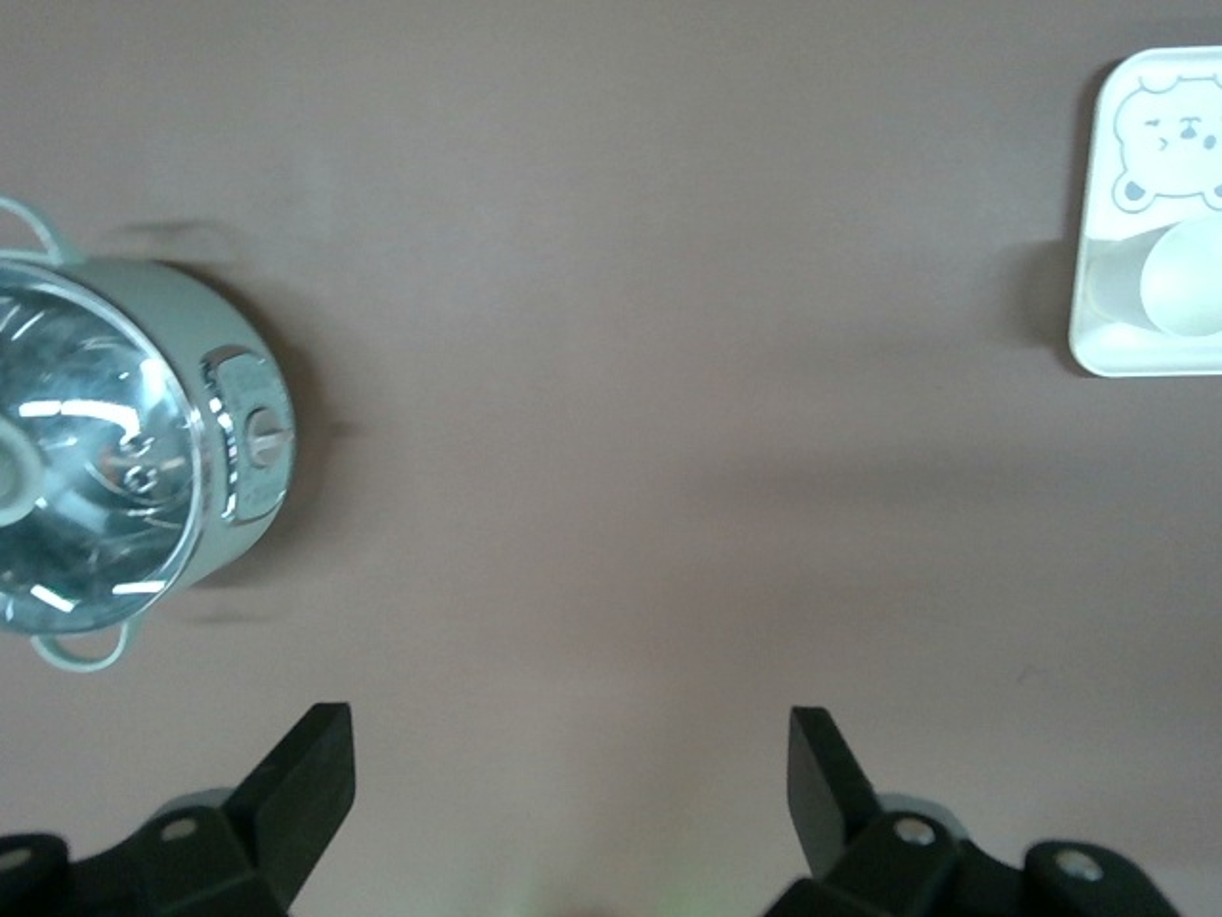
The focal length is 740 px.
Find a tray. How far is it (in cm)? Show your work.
Position in the image: (1098, 230)
Endpoints: (1144, 50), (1144, 377)
Apparent size = 377 − 50 = 327 px
Real size ≈ 22.2 cm
Distance = focal length × real size ÷ apparent size = 740 × 22.2 ÷ 327 = 50.2 cm
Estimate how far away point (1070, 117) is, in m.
0.52
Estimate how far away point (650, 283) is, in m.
0.55
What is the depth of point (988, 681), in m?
0.62
